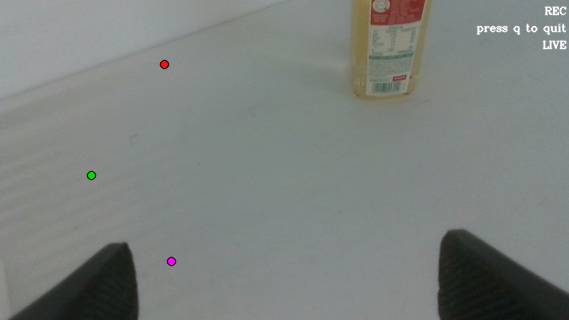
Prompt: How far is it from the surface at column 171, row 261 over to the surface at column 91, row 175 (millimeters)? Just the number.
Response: 125

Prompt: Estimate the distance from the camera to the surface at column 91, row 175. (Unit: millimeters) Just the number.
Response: 450

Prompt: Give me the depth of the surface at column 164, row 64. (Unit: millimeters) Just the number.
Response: 541

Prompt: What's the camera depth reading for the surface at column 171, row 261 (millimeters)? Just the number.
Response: 387

